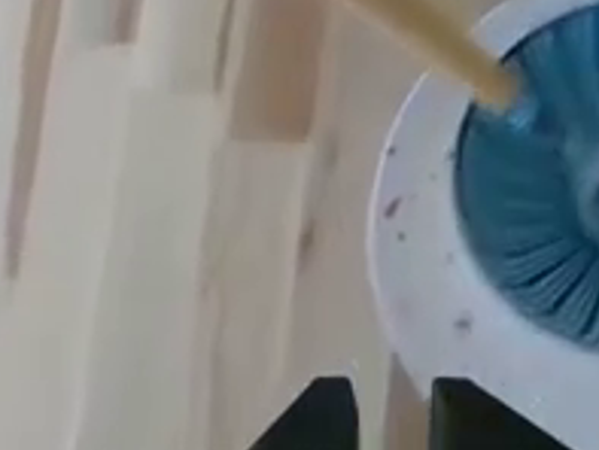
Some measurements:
(1) Please compute the straight-line distance between the surface at x=65, y=320 and the surface at x=41, y=44. (in centimetres)
Solution: Looks like 13.7 centimeters.
(2) Tell me whether the surface at x=597, y=384 is closer to the camera than the surface at x=86, y=348.
Solution: Yes
(3) The surface at x=41, y=44 is less than 90 centimeters from camera, true?
Solution: Yes
